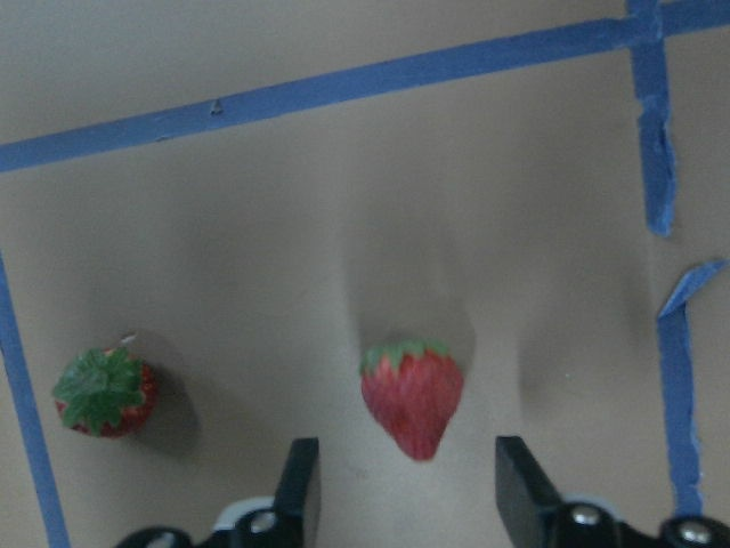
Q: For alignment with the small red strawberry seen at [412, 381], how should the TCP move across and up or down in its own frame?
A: 0.1 inches right, 0.9 inches up.
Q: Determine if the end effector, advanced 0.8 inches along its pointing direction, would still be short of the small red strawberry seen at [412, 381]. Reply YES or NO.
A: NO.
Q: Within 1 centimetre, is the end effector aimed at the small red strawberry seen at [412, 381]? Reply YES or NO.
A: NO.
